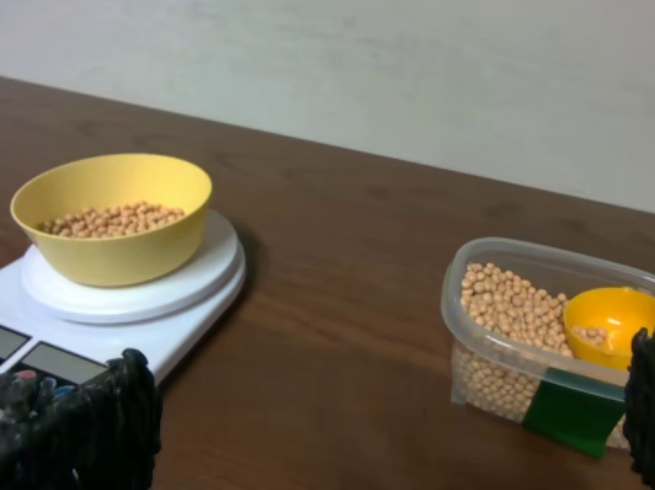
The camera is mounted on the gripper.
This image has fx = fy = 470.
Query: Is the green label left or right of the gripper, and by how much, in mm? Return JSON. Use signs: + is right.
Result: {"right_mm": 108}
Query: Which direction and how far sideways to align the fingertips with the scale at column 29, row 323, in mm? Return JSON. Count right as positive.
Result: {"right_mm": -211}
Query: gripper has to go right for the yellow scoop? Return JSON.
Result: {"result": true}
